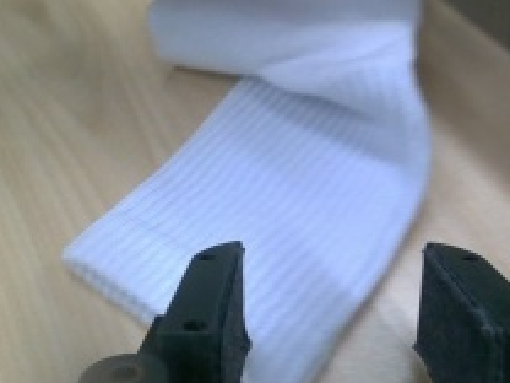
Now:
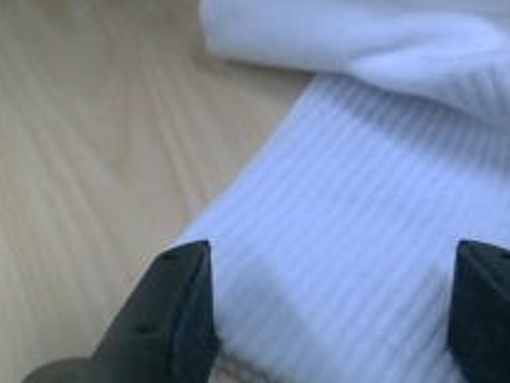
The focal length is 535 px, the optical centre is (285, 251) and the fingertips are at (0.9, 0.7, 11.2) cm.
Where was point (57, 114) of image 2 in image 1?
[45, 95]
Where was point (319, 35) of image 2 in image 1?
[238, 45]
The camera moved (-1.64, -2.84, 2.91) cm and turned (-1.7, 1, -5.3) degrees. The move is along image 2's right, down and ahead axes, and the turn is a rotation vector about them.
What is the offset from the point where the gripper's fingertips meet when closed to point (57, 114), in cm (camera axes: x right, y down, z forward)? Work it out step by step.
Same point in image 1: (45, 95)
Lens distortion: small
Corrected for the turn = (45, 95) rotated by (1.7, -1, 5.3) degrees = (48, 54)
Disparity in y = 54 − 114 = -60 px
Pixels from centre = 54 − 251 = -197 px
Depth = (focal length × move down − pixels from centre × move ahead) ÷ disparity = (535 × (-2.84) − (-197) × 2.91) ÷ (-60) = (-1519.4 − (-573.27)) ÷ (-60) = -946.13 ÷ (-60) = 15.8 cm
Right of the camera = (x − centre x) × depth ÷ focal length = (57 − 285) × 15.8 ÷ 535 = -6.7 cm
Down from the camera = (y − centre y) × depth ÷ focal length = (114 − 251) × 15.8 ÷ 535 = -4.0 cm
From the fingertips = (right, down, depth) − fingertips = (-6.7, -4.0, 15.8) − (0.9, 0.7, 11.2) = (-7.6, -4.7, 4.6) cm
Between the fingers? no
